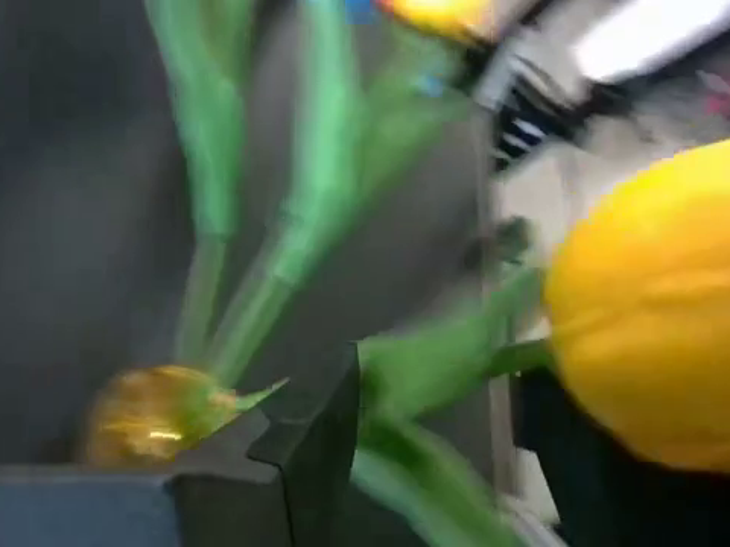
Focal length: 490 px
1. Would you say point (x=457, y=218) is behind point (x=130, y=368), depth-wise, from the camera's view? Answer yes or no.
yes
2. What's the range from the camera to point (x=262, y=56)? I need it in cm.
approx. 53.2 centimetres
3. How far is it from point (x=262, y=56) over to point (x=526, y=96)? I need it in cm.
approx. 59.5 centimetres
